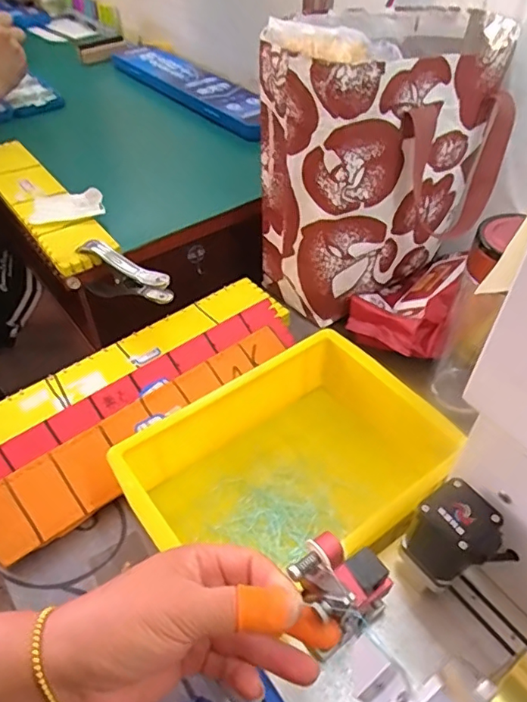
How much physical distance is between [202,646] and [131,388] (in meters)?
0.28

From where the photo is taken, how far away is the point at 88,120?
112.5cm

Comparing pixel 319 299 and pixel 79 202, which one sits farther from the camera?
pixel 79 202

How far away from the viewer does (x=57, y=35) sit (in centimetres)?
148.0

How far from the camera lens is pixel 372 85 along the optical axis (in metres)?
0.45

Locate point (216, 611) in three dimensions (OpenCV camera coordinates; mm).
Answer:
(-23, 130, 257)

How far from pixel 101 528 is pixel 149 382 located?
14.6 cm

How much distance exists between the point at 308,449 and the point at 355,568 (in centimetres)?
20.5

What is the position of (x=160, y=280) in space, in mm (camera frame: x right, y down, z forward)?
(-109, -74, 563)

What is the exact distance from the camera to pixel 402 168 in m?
0.51

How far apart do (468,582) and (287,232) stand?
0.38 metres

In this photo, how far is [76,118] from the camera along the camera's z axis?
1.12 m

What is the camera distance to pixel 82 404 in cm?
50.1

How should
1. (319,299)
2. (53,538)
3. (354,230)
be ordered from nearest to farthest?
1. (53,538)
2. (354,230)
3. (319,299)

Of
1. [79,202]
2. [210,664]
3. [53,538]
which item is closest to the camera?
[210,664]

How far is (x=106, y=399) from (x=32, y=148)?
2.526ft

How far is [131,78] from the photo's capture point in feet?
3.60

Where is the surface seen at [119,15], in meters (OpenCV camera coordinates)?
(-0.337, -0.782, 1.263)

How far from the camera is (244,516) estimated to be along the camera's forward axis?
451 mm

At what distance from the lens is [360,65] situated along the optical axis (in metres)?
0.44

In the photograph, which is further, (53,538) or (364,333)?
(364,333)

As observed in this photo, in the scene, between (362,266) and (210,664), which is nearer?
(210,664)

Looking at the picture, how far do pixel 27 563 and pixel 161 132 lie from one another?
1027mm
